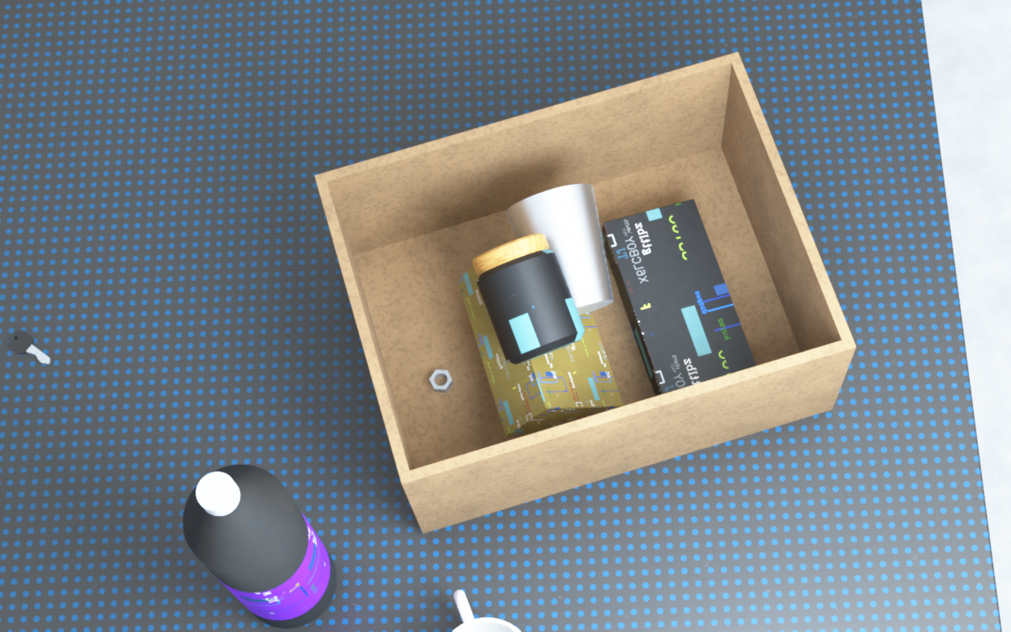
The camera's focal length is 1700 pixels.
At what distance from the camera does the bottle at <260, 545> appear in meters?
1.33 m.

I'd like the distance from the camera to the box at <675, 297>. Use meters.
1.60 m.

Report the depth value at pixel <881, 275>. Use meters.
1.64 m.

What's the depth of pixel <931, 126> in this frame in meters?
1.70 m.

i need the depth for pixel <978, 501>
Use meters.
1.56 m.

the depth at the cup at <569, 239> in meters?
1.52 m.

